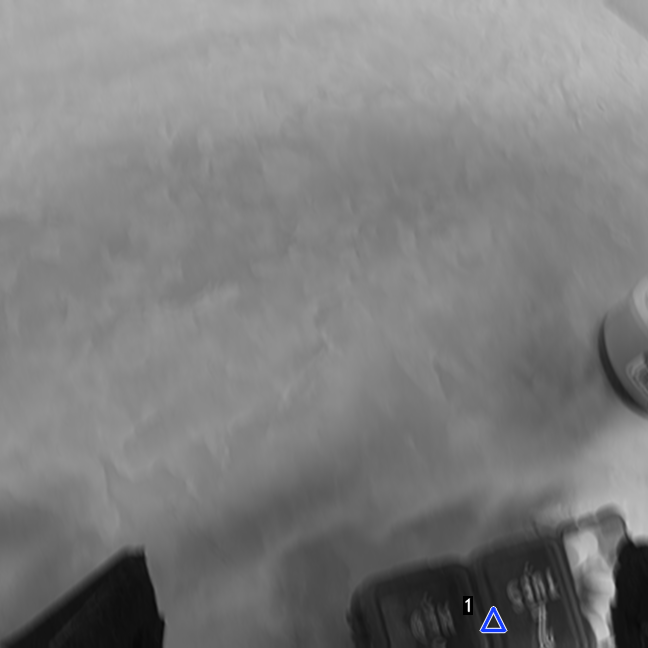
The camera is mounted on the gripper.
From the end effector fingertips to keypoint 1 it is 4 cm.
